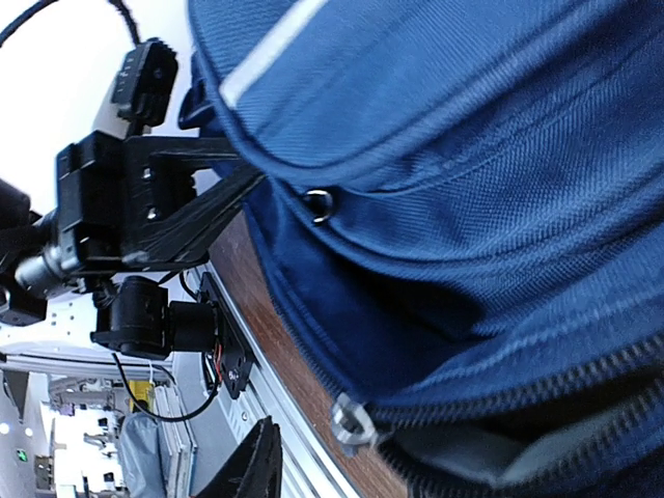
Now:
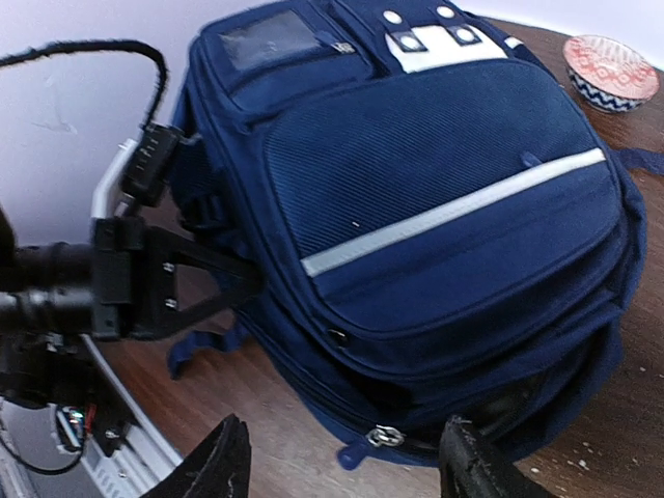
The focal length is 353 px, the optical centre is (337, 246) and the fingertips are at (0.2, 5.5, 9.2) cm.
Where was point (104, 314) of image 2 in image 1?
[65, 242]
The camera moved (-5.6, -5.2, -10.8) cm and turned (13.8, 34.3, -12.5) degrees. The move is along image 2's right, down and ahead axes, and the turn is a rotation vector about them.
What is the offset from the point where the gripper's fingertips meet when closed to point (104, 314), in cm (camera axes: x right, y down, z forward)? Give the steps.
Same point in image 1: (65, 242)
Lens distortion: too large to triangulate
Depth by eye: about 14.8 cm
Right of the camera: about -11.7 cm
Down from the camera: about 3.4 cm
Offset = (right, down, depth) - fingertips = (-11.7, 3.4, 14.8) - (0.2, 5.5, 9.2) = (-11.9, -2.1, 5.6) cm
If I closed now, would that point be between the fingertips? no
